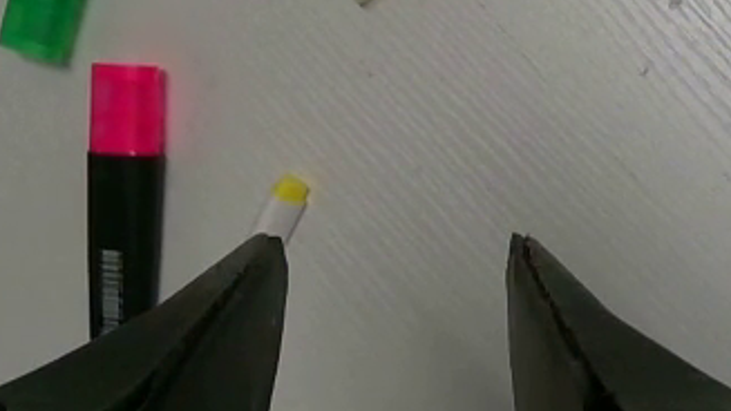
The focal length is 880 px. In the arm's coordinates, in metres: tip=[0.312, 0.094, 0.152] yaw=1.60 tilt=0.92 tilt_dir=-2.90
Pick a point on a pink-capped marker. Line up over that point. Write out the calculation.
Pink-capped marker: pixel (126, 92)
Going straight down, the gripper lands at: (529, 212)
Gap right in the image ≈ -0.142 m
Gap up in the image ≈ 0.039 m
Image right, in the arm's axes = (cos(yaw), sin(yaw)) = (cos(1.60), sin(1.60)) = (-0.029, 1.000)
Image up, in the arm's axes = (-sin(yaw), cos(yaw)) = (-1.000, -0.029)
Move = gap right × image right + gap up × image up = -0.142 × (-0.029, 1.000) + 0.039 × (-1.000, -0.029) = (-0.035, -0.143) m
Target = tip + move = (0.312, 0.094) + (-0.035, -0.143) = (0.277, -0.049) m
Distance to move = √((-0.035)² + (-0.143)²) = 0.147 m
Lined up to begin with (within 0.02 m)? 0.147 ≥ 0.02, so no
